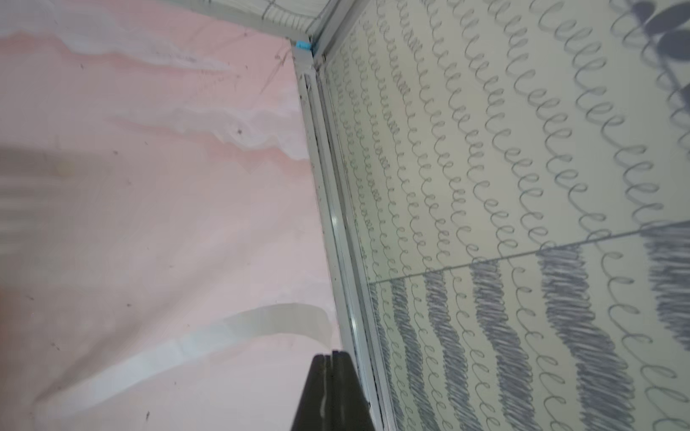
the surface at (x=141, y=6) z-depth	27.0 cm
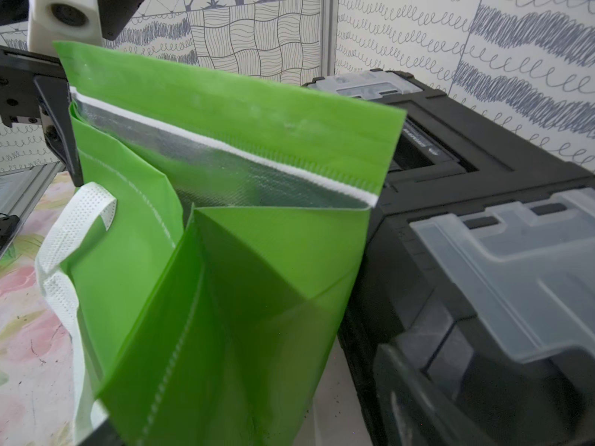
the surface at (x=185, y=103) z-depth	10.7 cm
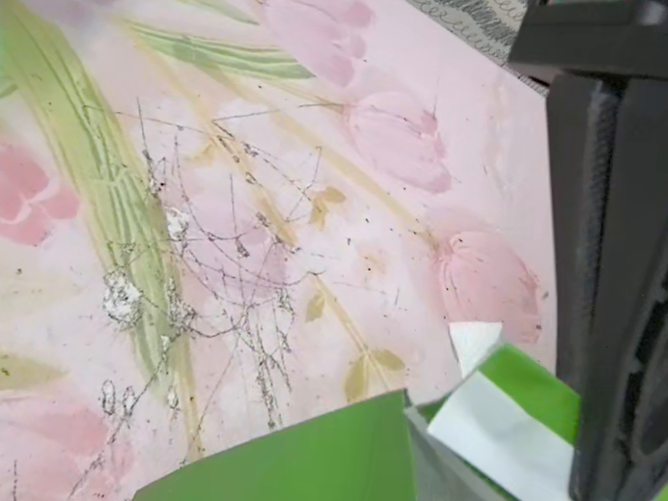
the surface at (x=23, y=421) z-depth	34.0 cm
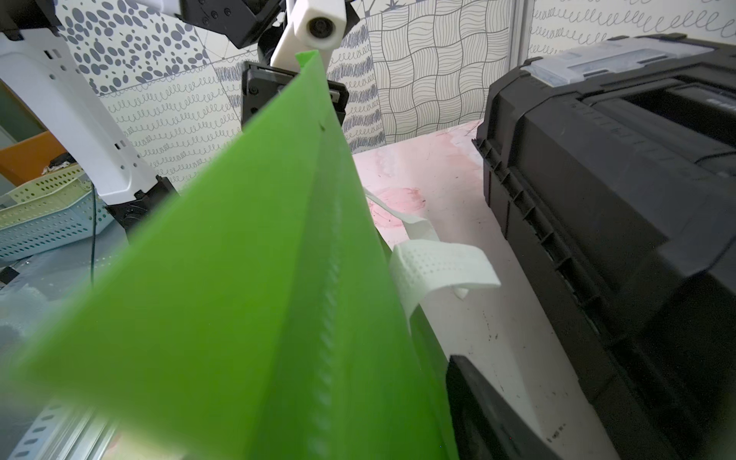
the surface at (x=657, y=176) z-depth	14.1 cm
